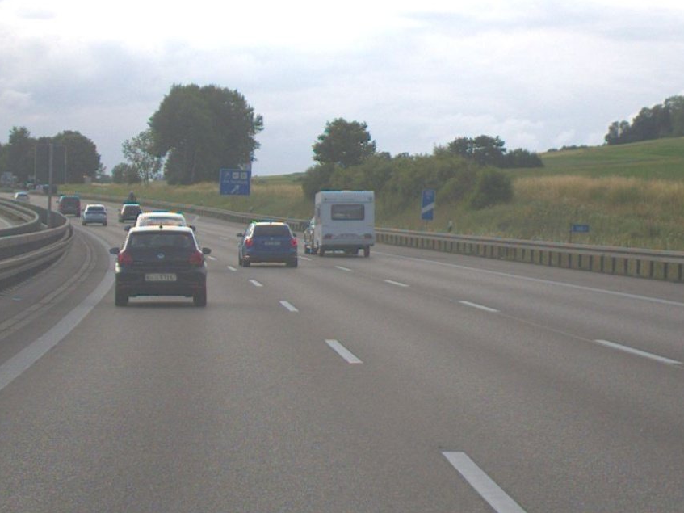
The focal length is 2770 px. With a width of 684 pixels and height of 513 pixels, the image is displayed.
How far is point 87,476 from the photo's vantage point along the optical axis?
17.4m

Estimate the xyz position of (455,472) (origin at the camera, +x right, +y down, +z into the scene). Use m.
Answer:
(0.74, 1.39, 18.04)

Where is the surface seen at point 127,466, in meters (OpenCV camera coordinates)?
(-1.42, 1.38, 18.30)

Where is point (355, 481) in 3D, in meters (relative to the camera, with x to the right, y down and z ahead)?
(0.09, 1.40, 17.39)

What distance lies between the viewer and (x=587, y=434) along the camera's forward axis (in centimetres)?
2143

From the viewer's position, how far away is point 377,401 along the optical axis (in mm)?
25509

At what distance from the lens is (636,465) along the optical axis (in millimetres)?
18635

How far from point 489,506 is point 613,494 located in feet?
3.57

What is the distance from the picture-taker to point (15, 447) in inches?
775

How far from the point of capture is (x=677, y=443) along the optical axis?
20544 mm

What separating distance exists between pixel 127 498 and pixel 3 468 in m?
2.08

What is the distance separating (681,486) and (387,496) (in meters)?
2.00

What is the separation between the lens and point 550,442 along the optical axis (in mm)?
20381

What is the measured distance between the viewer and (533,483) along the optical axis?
17253mm

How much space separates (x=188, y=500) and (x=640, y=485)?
2946 mm

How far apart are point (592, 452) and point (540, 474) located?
183 cm

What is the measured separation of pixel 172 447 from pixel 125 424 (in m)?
2.36

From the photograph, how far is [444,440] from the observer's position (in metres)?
20.7
